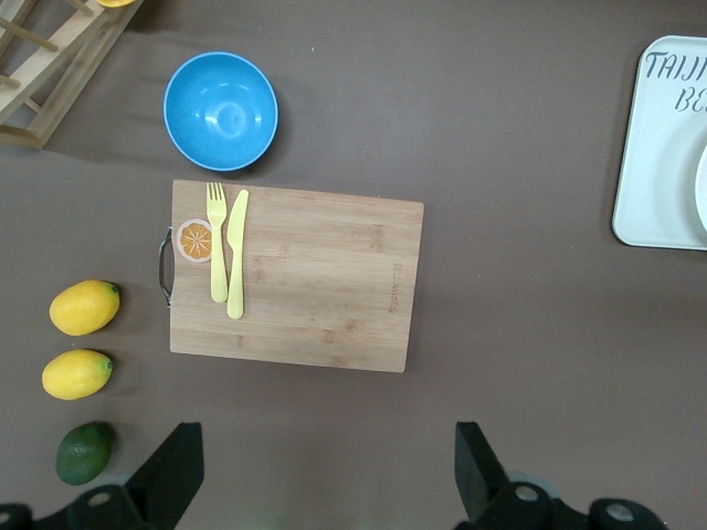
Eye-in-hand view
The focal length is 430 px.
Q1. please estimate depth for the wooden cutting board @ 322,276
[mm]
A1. 577 mm.

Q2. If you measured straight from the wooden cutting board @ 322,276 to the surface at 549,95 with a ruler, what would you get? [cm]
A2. 38.1 cm.

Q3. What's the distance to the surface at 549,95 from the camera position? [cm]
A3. 55.4 cm.

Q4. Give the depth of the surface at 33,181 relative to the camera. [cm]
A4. 56.7 cm.

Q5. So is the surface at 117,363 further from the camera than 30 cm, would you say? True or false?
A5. True.

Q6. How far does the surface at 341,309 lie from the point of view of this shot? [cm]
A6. 58.5 cm.

